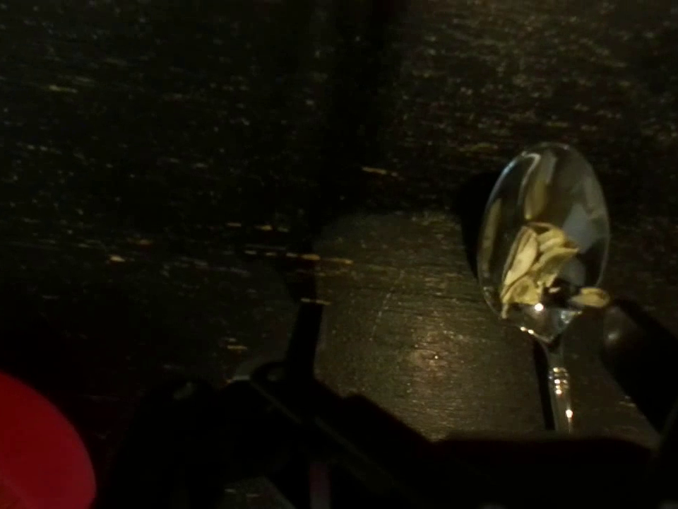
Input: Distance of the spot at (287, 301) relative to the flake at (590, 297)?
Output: I'd say 97 millimetres.
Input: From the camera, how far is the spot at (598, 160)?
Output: Its depth is about 165 millimetres.
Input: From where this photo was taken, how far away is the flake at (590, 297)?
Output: It's about 152 millimetres away.
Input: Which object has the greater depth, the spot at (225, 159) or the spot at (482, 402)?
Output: Probably the spot at (482, 402).
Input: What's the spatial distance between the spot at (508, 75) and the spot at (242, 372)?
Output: approx 132 millimetres
